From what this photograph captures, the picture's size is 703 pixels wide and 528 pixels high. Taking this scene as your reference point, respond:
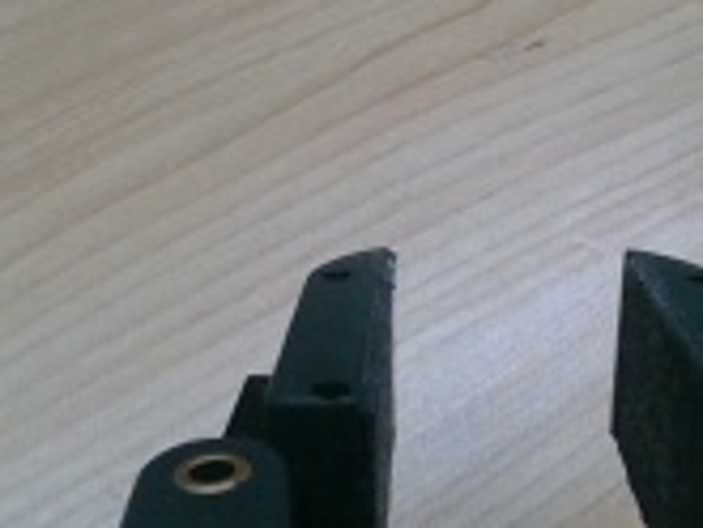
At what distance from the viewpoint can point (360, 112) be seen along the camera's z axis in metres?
0.216

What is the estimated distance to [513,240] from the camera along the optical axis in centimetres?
19.2

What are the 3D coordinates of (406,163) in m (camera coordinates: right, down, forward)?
(0.013, -0.022, 0.206)

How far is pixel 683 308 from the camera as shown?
89 mm

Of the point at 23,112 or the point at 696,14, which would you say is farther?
the point at 696,14

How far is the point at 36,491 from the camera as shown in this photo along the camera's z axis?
0.523 feet

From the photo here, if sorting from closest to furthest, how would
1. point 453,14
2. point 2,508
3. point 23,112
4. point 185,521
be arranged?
point 185,521
point 2,508
point 23,112
point 453,14

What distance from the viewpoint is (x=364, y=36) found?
0.763 feet

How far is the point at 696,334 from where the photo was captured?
8.3 centimetres

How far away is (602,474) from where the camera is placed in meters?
0.160

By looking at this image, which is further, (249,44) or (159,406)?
(249,44)

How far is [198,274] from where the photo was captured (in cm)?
18.8

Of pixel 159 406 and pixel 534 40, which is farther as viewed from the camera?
pixel 534 40

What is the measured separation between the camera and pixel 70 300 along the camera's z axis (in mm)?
184

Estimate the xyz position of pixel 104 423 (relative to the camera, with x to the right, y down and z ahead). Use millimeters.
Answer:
(-43, 28, 167)

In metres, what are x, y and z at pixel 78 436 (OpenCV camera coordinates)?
(-0.047, 0.030, 0.166)

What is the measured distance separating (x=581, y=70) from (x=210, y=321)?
112 mm

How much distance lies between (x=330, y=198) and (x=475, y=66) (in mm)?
56

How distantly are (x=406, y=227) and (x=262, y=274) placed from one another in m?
0.032

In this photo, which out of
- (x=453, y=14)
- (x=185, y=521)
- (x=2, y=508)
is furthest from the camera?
(x=453, y=14)

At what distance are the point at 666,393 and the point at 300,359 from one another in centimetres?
3.5

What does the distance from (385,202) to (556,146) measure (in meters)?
0.043

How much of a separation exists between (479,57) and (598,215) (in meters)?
0.055
